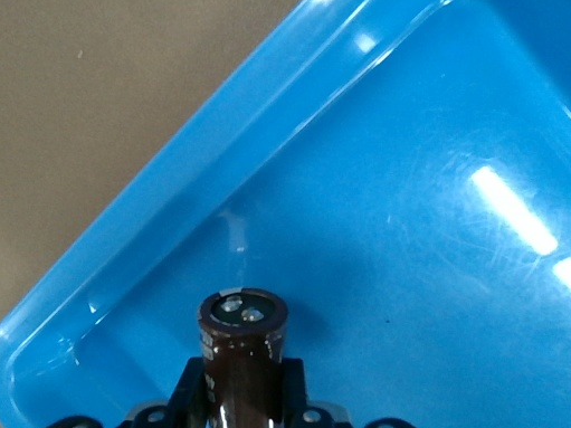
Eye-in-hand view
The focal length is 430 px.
Of the spot at pixel (285, 20) and the spot at pixel (219, 38), the camera is closer to the spot at pixel (285, 20).
Of the spot at pixel (169, 82) and the spot at pixel (469, 3), the camera is closer to the spot at pixel (469, 3).
From the lens, the spot at pixel (473, 418) is about 16.7cm away.
The camera depth at the spot at pixel (264, 190) is 15.7cm.
From where the picture was taken, the spot at pixel (297, 367) is about 14.9cm away.
